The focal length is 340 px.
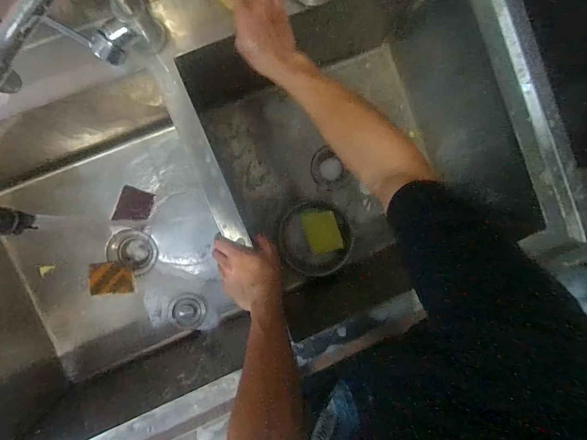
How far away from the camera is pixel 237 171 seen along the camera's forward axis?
33.01 inches

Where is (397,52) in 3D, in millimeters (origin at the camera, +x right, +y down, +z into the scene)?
(252, -405, 818)

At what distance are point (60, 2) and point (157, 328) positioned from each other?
65.6 centimetres

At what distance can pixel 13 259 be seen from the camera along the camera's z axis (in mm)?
746

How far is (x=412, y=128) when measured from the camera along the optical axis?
0.884 m

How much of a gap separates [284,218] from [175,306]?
13.45 inches

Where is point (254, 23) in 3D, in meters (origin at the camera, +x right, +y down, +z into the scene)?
(-0.054, -0.270, 0.465)

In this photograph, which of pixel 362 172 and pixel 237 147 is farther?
pixel 237 147

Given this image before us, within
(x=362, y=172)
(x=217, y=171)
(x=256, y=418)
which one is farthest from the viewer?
(x=217, y=171)

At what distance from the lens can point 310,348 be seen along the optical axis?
0.572m

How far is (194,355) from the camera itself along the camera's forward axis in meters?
0.801

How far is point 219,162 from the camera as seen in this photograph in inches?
32.91

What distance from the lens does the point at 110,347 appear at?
788 millimetres

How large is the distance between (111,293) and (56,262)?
143 millimetres

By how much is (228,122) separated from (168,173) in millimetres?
192

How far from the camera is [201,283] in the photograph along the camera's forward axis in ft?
2.733

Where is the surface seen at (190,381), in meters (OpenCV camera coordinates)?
(-0.238, 0.372, 0.780)

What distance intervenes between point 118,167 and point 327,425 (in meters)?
0.730

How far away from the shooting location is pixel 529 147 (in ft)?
1.928

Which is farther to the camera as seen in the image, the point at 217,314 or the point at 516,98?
the point at 217,314

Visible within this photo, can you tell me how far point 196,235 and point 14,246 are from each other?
0.389 meters

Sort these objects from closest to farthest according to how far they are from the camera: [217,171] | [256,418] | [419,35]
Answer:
[256,418] → [217,171] → [419,35]

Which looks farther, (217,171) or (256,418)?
(217,171)
